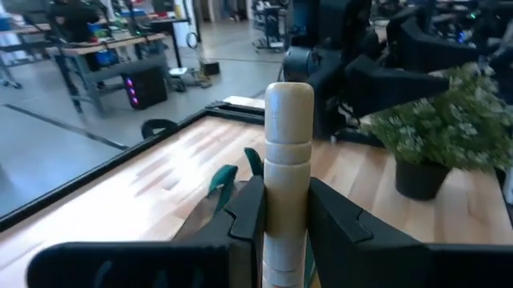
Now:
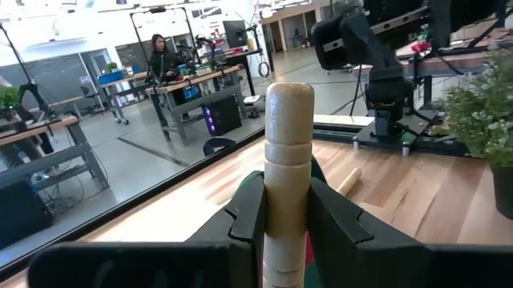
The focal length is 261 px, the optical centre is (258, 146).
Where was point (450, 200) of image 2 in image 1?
[365, 182]
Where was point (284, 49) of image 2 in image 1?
[211, 19]
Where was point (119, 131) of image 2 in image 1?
[7, 96]
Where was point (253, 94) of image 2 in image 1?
[180, 66]
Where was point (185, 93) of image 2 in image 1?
[99, 57]
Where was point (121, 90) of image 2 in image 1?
[6, 43]
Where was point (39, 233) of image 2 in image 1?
out of view
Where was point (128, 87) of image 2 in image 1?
[17, 42]
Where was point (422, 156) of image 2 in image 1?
[346, 144]
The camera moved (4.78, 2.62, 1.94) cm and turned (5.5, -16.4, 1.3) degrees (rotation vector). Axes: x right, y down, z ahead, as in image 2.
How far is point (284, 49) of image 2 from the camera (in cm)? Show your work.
Match in image 1: (211, 19)
Lens distortion: small
With the camera's turn undone = (211, 19) rotated by (-5.5, 16.4, -1.3) degrees = (284, 50)
Shift in y = 50 - 49 = 1 px, too small to triangulate
Depth ~ 595.1 cm
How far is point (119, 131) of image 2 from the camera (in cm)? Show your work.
Match in image 1: (7, 96)
Lens distortion: small
With the camera's turn undone = (7, 96) rotated by (-5.5, 16.4, -1.3) degrees = (123, 132)
Shift in x = 123 - 119 = 4 px, too small to triangulate
Depth ~ 475.6 cm
